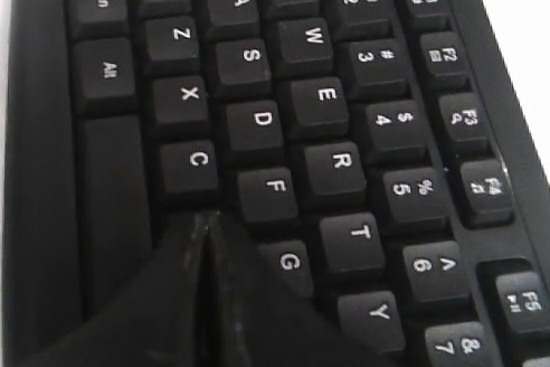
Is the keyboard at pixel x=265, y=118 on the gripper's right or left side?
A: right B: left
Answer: A
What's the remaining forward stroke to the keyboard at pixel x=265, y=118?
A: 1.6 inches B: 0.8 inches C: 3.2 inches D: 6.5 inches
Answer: A
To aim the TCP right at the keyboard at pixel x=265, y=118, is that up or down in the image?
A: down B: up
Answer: B
